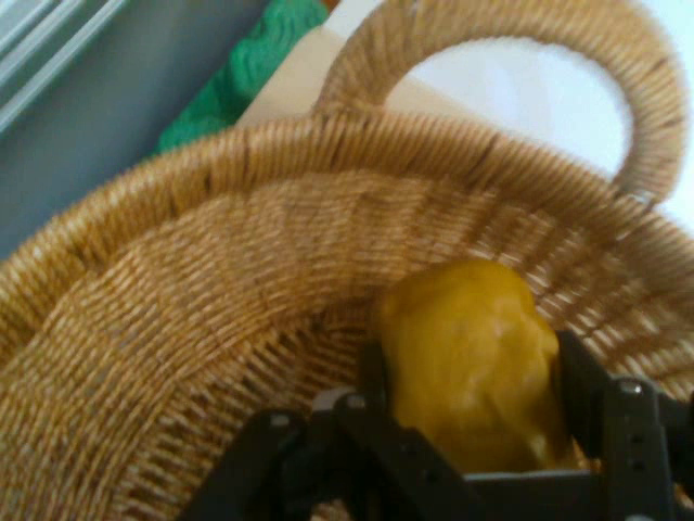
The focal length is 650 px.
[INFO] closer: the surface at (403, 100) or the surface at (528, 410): the surface at (528, 410)
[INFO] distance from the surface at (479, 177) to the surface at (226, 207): 0.085 m
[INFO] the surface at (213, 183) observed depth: 0.203 m
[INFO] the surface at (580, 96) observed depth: 0.344 m
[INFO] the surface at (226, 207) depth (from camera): 0.211 m
